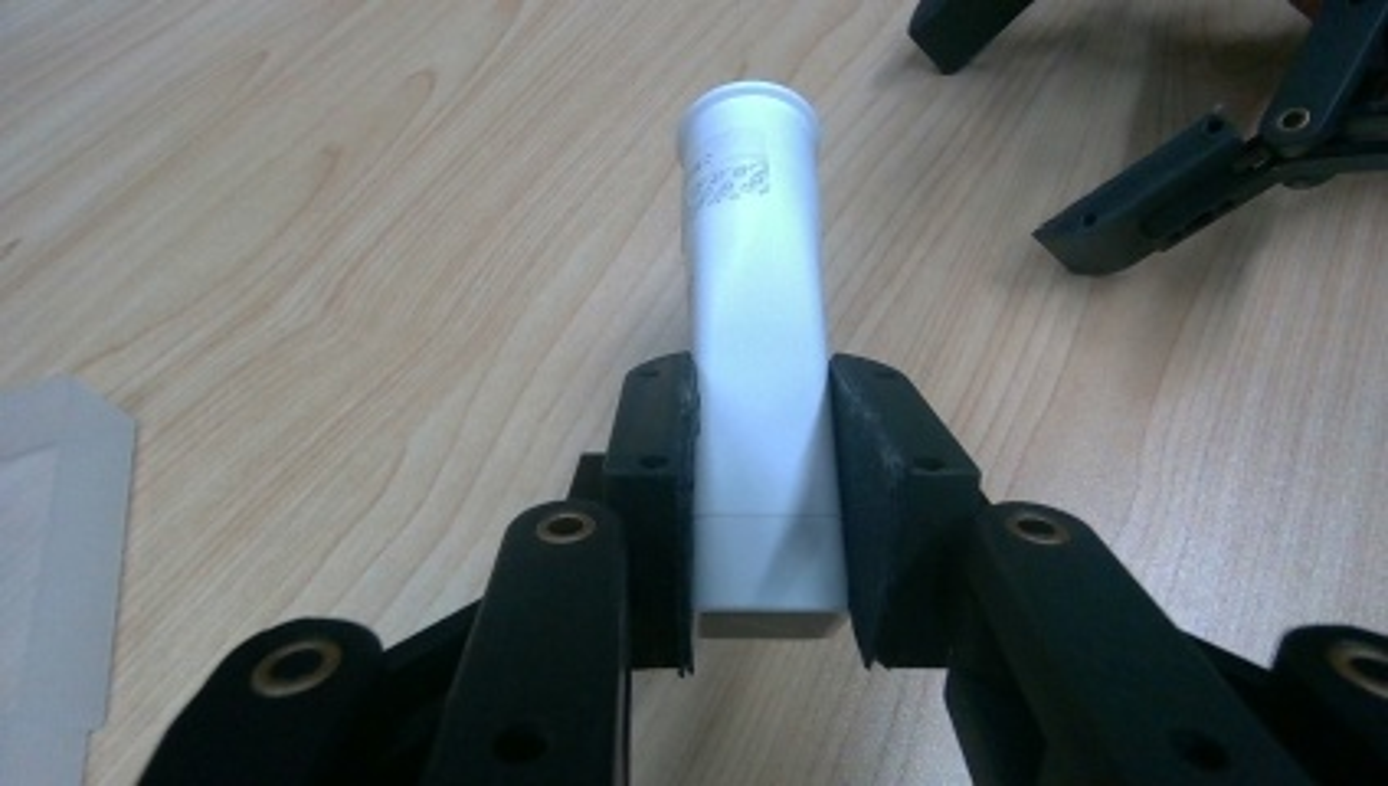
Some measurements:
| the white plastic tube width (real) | 0.017 meters |
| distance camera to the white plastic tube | 0.083 meters |
